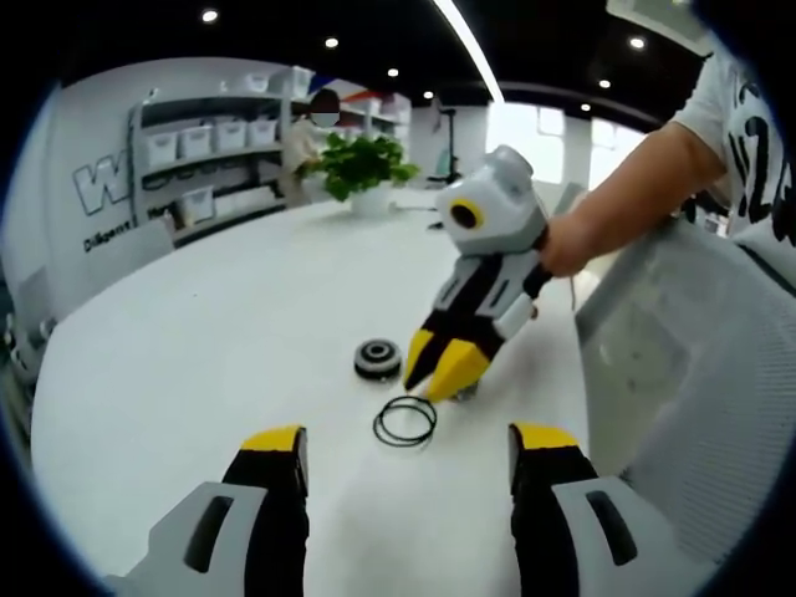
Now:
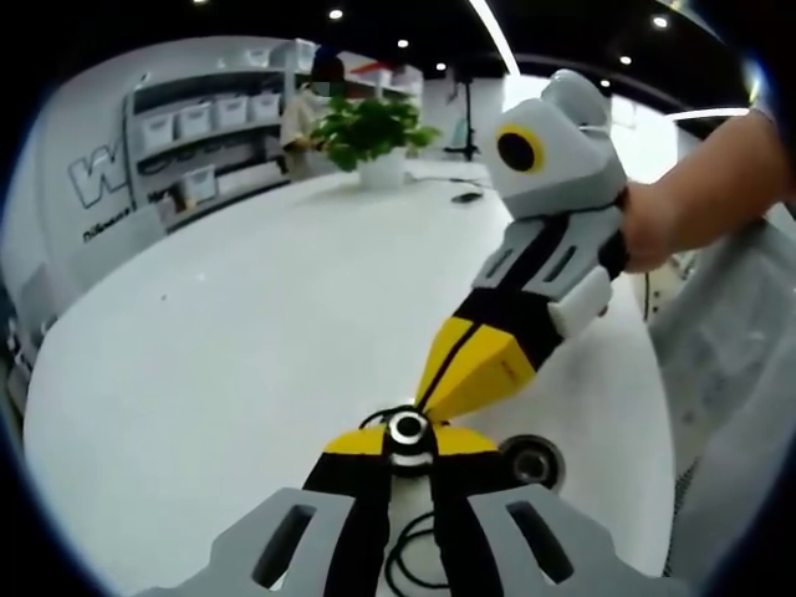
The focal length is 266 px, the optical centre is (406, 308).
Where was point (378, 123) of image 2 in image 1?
[367, 160]
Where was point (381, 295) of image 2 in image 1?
[371, 292]
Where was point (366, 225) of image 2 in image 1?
[358, 247]
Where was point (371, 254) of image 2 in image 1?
[363, 267]
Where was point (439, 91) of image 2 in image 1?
[425, 122]
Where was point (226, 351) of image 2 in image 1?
[262, 326]
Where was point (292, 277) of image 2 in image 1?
[305, 282]
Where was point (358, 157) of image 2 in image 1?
[350, 189]
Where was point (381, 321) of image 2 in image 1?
[371, 307]
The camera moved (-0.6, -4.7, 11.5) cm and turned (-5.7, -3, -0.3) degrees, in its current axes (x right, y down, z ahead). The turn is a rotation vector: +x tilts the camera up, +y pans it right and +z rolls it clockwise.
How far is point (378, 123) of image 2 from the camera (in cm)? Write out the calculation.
Same point in image 1: (367, 160)
Lens distortion: too large to triangulate
Depth ≈ 57.1 cm
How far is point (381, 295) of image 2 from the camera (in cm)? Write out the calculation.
Same point in image 1: (371, 292)
Lens distortion: small
With the camera's turn undone = (371, 292) rotated by (5.7, 3, 0.3) degrees = (385, 265)
Disparity in y = 265 − 295 = -30 px
Pixels from centre = 265 − 308 = -43 px
Depth = (focal length × move down − pixels from centre × move ahead) ÷ disparity = (266 × (-4.7) − (-43) × 11.5) ÷ (-30) = (-1250.2 − (-494.5)) ÷ (-30) = -755.7 ÷ (-30) = 25.2 cm
